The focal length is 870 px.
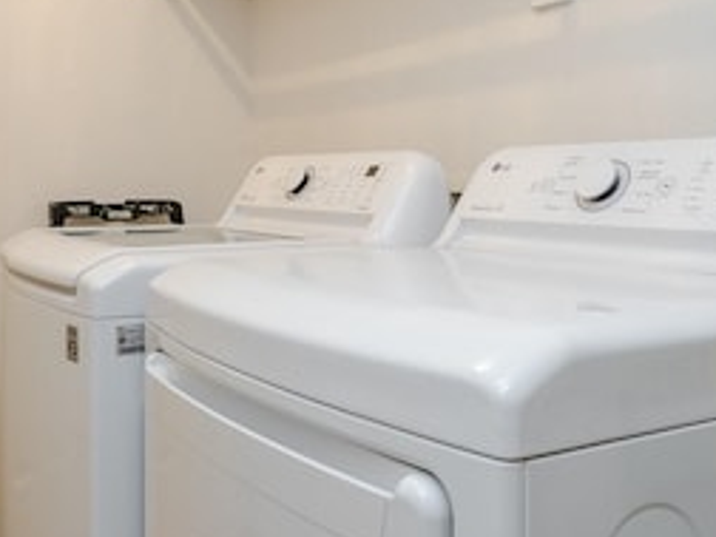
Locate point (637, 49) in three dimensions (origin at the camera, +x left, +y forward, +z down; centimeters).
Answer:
(-44, 142, -35)

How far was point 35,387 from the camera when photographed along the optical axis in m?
1.34

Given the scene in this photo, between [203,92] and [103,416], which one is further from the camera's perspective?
[203,92]

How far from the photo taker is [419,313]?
2.33ft

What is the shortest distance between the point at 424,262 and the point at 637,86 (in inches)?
21.0

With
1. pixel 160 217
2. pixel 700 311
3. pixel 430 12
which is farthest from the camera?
pixel 160 217

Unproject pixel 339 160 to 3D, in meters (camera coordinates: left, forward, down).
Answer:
(0.04, 1.70, -0.21)

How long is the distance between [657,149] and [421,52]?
814 millimetres

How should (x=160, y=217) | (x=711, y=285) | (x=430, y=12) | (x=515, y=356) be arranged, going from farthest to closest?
(x=160, y=217) → (x=430, y=12) → (x=711, y=285) → (x=515, y=356)

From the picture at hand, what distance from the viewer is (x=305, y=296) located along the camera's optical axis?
819 mm

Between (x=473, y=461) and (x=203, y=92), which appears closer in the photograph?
(x=473, y=461)

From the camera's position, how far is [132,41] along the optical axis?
2.38 metres

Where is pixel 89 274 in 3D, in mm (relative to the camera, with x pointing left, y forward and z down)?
(365, 1153, 7)

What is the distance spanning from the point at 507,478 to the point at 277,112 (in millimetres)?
1995

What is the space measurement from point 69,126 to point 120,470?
1404 millimetres

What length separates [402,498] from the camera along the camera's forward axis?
0.65 m

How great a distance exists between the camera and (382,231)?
1.48 metres

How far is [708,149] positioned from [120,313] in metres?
0.76

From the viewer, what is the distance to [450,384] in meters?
0.62

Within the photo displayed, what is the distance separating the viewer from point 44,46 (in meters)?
2.24

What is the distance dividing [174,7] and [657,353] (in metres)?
2.09

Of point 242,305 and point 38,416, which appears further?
point 38,416

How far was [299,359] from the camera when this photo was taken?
2.43ft
